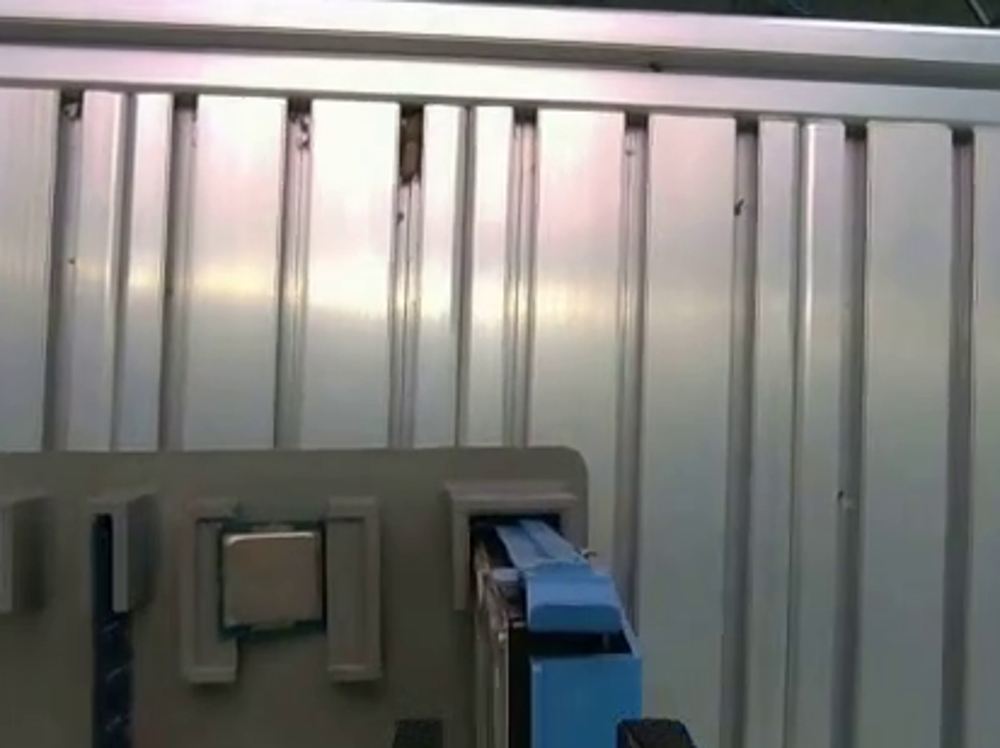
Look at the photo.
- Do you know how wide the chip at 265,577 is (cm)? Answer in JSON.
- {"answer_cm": 3.2}
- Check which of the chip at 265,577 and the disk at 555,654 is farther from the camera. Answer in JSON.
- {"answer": "chip"}
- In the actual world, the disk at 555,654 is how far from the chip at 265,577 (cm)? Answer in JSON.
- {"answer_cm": 16.1}
